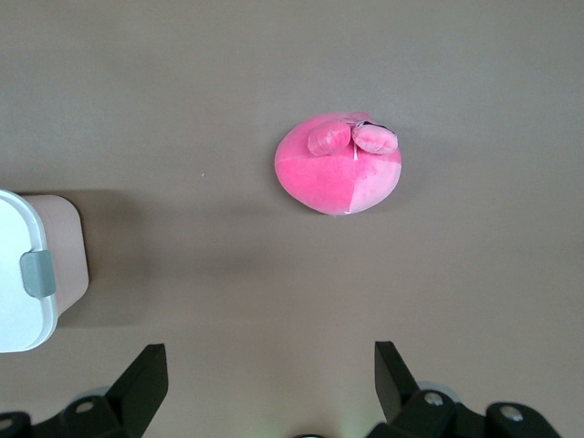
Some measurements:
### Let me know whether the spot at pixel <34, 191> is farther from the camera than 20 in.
yes

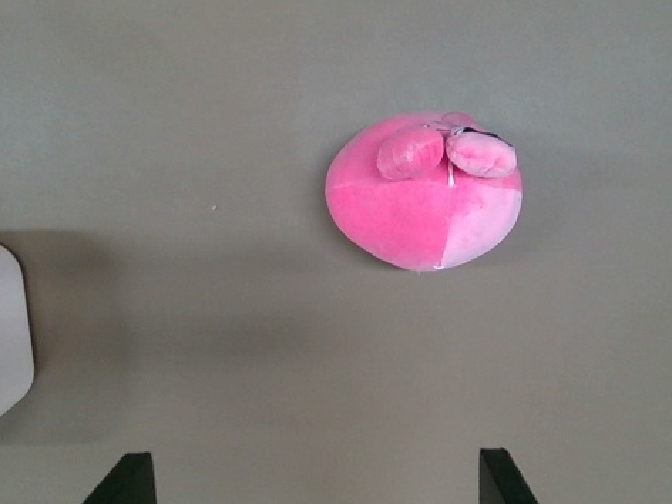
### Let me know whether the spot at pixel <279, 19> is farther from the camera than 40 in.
no

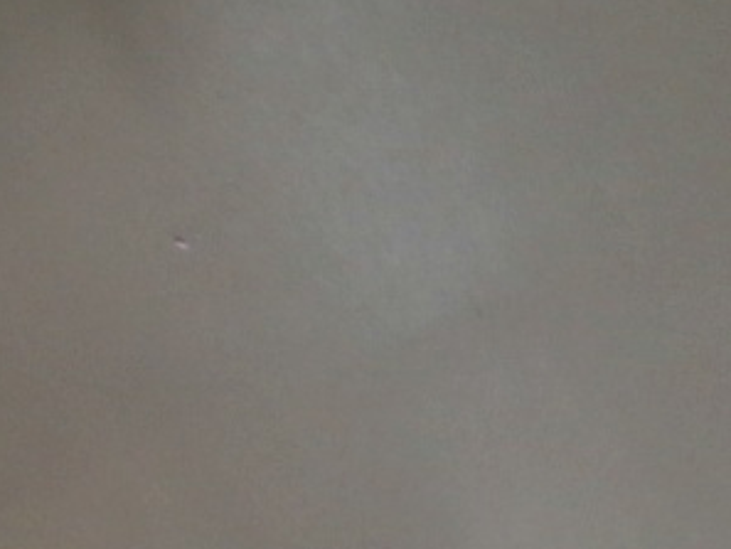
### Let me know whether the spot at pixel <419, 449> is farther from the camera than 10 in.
yes

